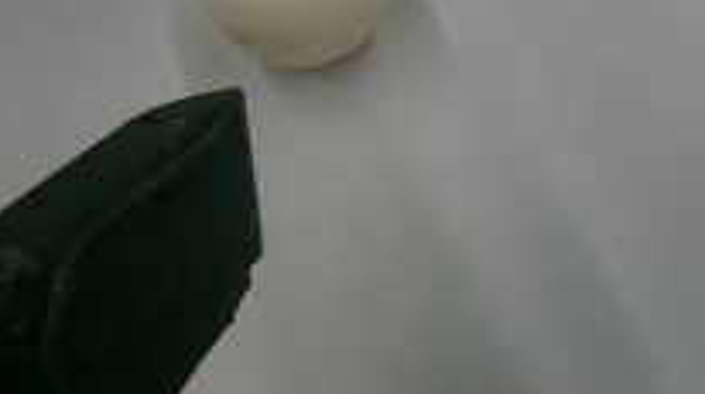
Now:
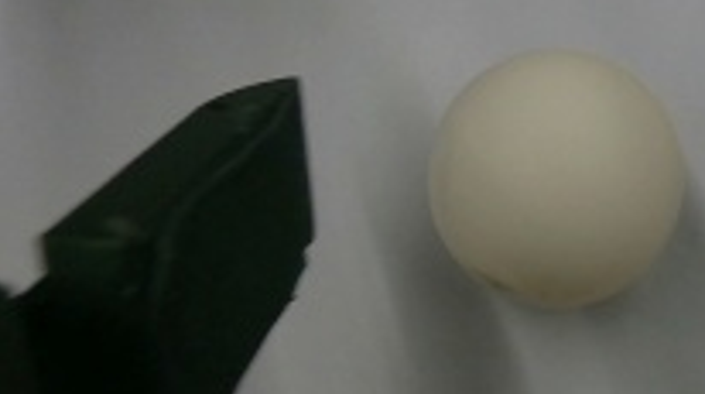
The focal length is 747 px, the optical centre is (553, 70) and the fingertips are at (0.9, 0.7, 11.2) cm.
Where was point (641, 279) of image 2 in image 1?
[372, 39]
